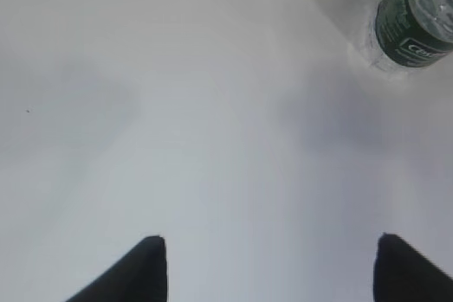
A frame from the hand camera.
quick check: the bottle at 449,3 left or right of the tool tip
right
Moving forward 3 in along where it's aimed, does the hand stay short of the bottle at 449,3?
Yes.
